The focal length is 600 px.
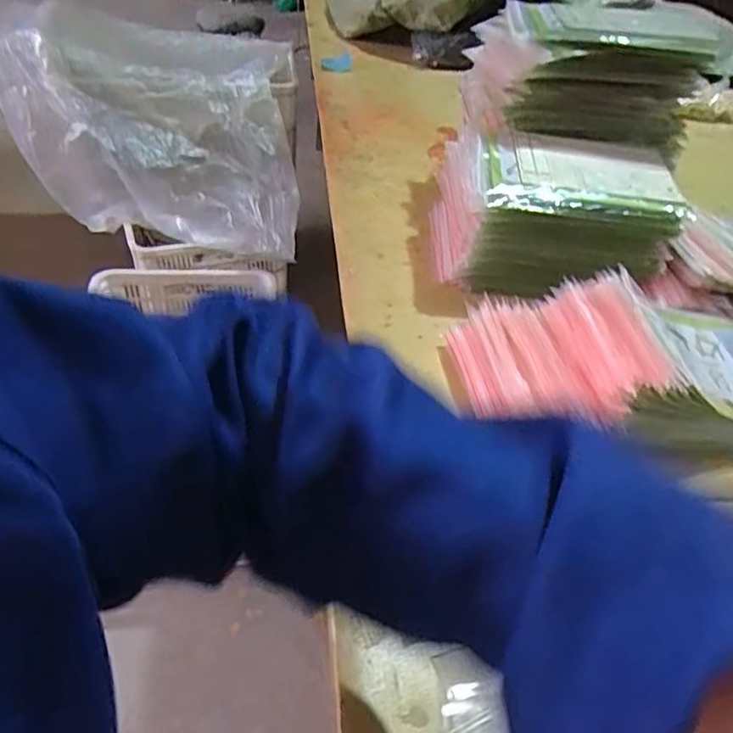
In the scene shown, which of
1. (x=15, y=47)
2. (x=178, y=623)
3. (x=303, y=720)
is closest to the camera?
(x=303, y=720)

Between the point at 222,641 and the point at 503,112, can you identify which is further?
the point at 222,641

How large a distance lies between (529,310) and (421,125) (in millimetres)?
575

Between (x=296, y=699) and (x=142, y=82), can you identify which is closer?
(x=296, y=699)

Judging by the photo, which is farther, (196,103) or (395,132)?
(196,103)

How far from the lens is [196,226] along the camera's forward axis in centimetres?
142.7

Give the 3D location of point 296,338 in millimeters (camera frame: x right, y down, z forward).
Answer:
(-30, -12, 258)

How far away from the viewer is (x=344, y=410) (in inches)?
9.37

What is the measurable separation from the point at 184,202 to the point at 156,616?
2.983 ft

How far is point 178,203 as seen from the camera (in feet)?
4.664

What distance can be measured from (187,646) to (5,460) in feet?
3.383

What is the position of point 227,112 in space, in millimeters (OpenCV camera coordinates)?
(-322, -589, 1394)

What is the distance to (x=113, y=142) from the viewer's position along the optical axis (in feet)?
4.374

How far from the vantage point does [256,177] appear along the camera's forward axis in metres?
1.420

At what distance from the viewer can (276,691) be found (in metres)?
1.018

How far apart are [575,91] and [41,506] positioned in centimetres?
71.5

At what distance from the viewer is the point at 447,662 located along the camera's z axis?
0.375 meters

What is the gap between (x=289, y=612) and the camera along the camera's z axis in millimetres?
1089

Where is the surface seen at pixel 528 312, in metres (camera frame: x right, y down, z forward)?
(0.162, -0.054, 0.601)

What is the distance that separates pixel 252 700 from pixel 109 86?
130.5cm

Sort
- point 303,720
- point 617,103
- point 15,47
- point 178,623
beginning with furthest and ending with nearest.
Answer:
point 15,47 > point 178,623 > point 303,720 > point 617,103

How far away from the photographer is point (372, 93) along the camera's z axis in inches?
46.37

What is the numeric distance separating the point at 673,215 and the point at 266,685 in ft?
3.093
